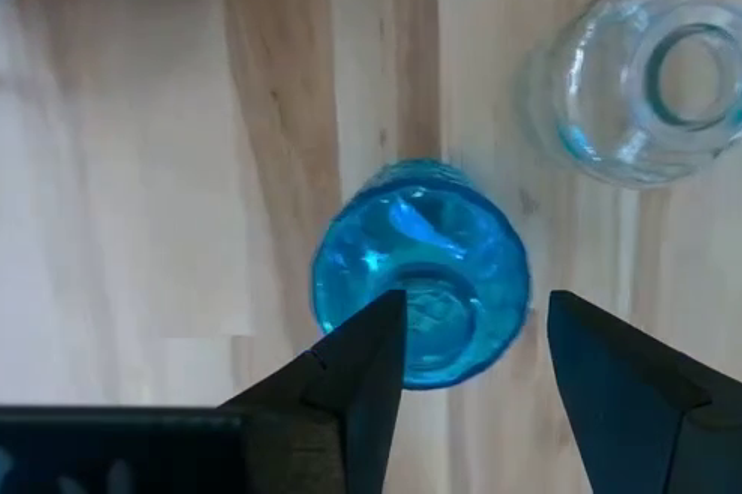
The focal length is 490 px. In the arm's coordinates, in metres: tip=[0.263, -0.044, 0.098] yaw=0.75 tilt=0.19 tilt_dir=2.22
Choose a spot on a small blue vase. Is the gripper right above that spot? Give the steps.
Small blue vase: pixel (422, 272)
Spot straight below the gripper: (478, 290)
Offset right in the image: about -0.014 m
Offset up in the image: about 0.005 m
Image right, in the arm's axes = (cos(yaw), sin(yaw)) = (cos(0.75), sin(0.75)) = (0.732, 0.682)
Image up, in the arm's axes = (-sin(yaw), cos(yaw)) = (-0.682, 0.732)
Move = offset right * image right + offset up * image up = -0.014 * (0.732, 0.682) + 0.005 * (-0.682, 0.732) = (-0.014, -0.006) m
Target = tip + move = (0.263, -0.044) + (-0.014, -0.006) = (0.249, -0.050) m
Distance to move = sqrt((-0.014)^2 + (-0.006)^2) = 0.015 m
Lined up (within 0.02 m)? 0.015 < 0.02, so yes
